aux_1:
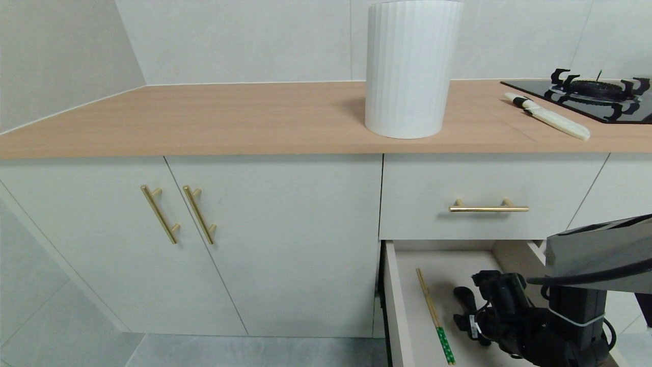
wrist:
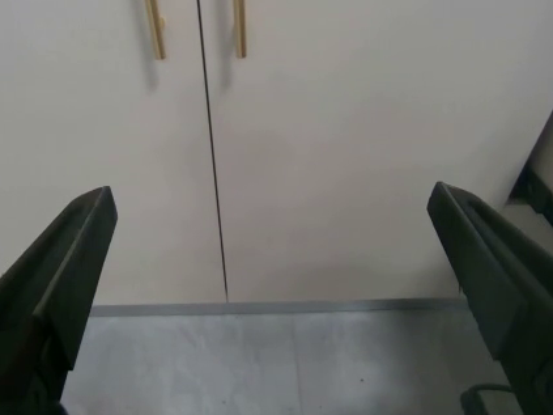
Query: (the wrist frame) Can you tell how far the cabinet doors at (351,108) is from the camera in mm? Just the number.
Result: 498
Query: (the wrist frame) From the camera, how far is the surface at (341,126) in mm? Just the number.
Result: 514
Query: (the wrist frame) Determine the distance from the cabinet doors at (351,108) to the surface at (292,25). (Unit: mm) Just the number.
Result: 121
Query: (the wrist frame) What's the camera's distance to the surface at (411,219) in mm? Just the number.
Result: 642
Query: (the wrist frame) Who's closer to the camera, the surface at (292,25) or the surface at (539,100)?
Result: surface at (292,25)
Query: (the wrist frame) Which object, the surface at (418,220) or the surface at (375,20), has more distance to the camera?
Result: surface at (418,220)
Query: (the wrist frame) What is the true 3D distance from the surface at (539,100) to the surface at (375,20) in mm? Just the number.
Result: 232
